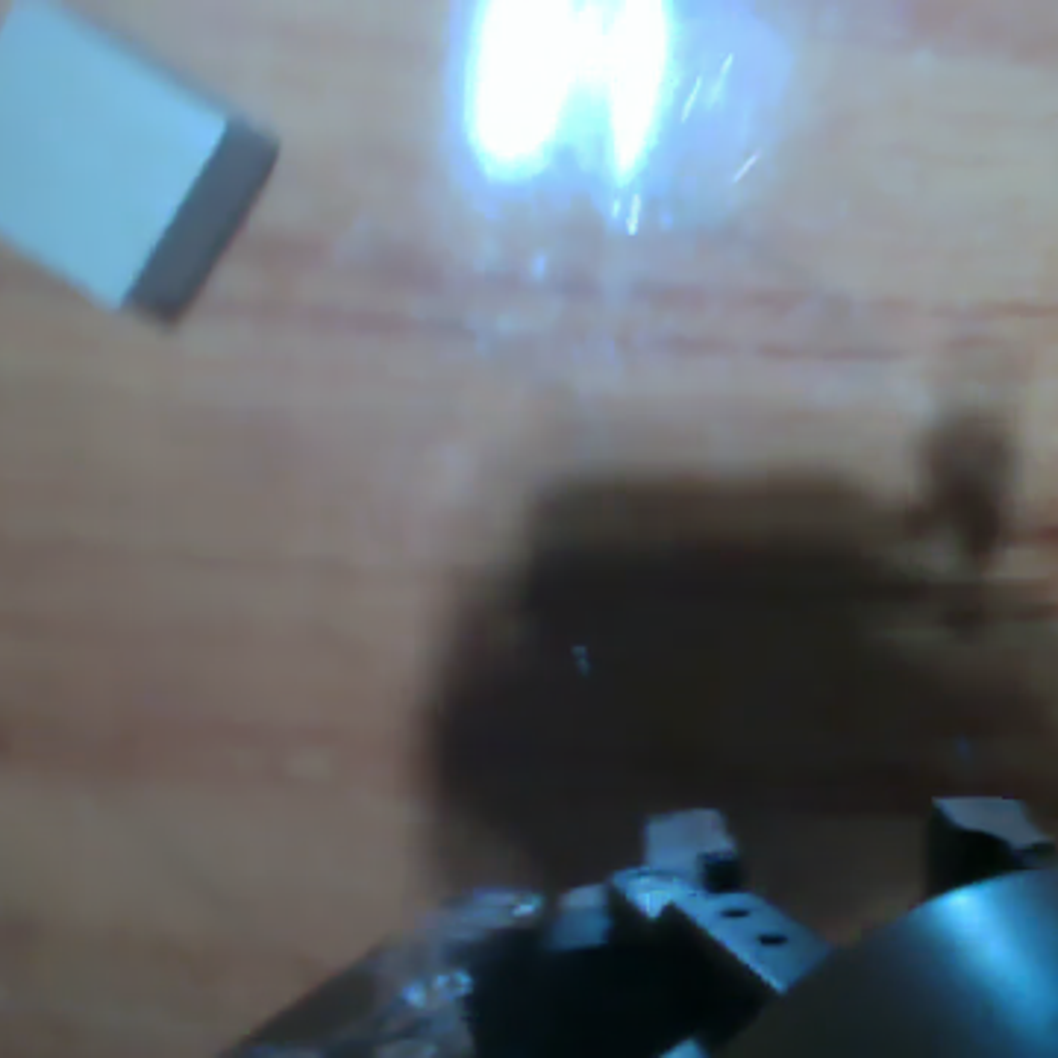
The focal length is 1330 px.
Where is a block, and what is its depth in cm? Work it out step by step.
Pixel: (92, 163)
Edges: (37, 261), (156, 68)
Apparent span = sqrt((156 - 37)^2 + (261 - 68)^2) = 227 px
Physical span: about 5.8 cm
Depth = focal length * physical span / apparent span = 1330 * 5.8 / 227 = 34.0 cm
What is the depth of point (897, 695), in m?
0.431
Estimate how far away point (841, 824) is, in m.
0.440
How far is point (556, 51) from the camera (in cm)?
39.3
